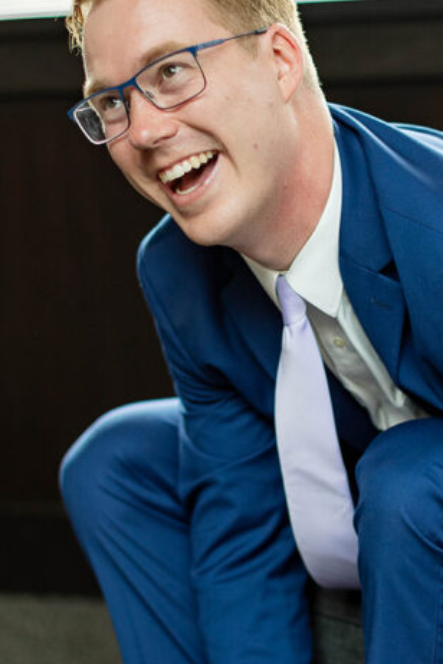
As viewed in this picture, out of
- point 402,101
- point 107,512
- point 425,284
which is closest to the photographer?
point 425,284

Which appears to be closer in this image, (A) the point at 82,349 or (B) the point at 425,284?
(B) the point at 425,284

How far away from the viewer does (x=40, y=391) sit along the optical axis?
2.92 metres

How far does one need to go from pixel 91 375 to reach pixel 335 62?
753 mm

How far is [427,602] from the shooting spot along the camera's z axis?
1420 millimetres

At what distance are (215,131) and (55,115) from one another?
4.47 feet

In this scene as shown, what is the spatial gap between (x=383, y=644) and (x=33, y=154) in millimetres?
1574

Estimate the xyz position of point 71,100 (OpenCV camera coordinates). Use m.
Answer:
(-0.26, -0.41, 2.74)

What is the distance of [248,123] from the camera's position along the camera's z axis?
4.76 ft

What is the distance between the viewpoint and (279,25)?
58.2 inches

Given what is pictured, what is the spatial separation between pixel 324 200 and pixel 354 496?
34 cm

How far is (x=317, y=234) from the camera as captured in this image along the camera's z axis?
1529mm

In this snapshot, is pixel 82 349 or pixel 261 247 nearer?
pixel 261 247

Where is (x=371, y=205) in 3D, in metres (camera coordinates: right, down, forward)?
(0.15, -0.12, 1.49)

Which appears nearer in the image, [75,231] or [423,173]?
[423,173]

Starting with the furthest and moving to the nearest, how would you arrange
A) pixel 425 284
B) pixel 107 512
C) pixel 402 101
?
pixel 402 101
pixel 107 512
pixel 425 284

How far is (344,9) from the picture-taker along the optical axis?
2491 millimetres

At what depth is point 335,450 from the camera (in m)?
1.60

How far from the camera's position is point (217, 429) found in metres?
1.71

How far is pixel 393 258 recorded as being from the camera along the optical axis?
1474 millimetres

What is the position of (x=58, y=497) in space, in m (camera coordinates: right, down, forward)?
(-0.31, 0.31, 2.94)

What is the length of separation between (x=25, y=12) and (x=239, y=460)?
4.48ft

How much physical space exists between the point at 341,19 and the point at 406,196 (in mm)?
1100
